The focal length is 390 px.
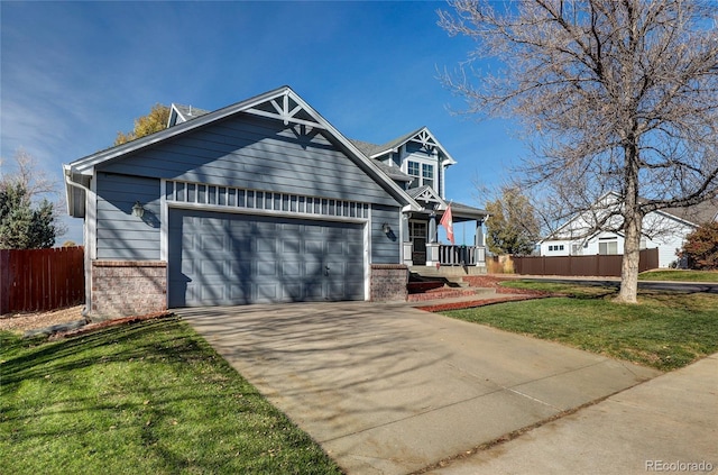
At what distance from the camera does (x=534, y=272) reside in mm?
30781

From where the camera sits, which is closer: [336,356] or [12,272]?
[336,356]

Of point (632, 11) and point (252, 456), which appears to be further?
point (632, 11)

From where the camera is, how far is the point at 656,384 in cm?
499

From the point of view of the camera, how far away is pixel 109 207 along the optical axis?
7906 millimetres

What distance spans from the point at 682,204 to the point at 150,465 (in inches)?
480

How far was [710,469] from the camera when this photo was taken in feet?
9.69

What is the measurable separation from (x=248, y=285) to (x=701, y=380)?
27.6 ft

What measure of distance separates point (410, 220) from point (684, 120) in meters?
11.8

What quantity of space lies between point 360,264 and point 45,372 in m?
7.72

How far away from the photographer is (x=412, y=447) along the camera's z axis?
125 inches

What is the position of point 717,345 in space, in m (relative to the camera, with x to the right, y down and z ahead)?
(6.30, 1.89, 6.86)

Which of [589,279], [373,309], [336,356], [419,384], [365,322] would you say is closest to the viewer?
[419,384]

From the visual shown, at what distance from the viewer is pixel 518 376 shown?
5.05 m

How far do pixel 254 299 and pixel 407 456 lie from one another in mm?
7118

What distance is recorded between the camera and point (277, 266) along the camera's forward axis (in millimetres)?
9922

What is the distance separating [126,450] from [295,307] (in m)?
6.41

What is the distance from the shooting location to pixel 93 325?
22.4 ft

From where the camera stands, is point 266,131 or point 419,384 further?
point 266,131

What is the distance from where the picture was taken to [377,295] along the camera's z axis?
37.2 feet

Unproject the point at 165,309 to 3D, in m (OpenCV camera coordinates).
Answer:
(-4.07, 1.51, 8.21)

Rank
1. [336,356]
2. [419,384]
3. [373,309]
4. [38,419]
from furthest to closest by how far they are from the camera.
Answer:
1. [373,309]
2. [336,356]
3. [419,384]
4. [38,419]

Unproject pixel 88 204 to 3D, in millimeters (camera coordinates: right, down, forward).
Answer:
(-5390, -647, 7758)
